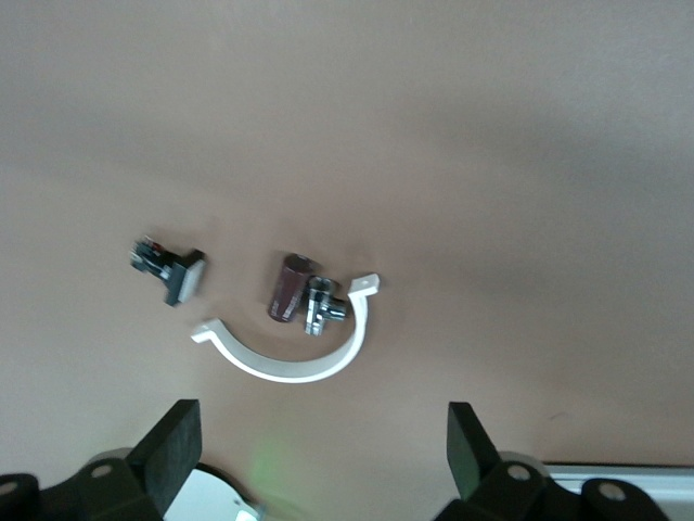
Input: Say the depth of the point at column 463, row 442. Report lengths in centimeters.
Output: 12.8 centimetres
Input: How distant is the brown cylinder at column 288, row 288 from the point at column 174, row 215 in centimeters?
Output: 12.5 centimetres
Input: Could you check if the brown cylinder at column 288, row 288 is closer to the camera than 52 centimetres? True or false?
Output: true
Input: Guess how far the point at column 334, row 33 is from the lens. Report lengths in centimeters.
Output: 30.3 centimetres
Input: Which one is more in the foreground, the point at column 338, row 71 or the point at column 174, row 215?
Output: the point at column 338, row 71
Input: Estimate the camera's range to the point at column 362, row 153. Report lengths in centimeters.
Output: 34.3 centimetres
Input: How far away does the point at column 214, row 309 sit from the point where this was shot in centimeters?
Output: 43.3 centimetres
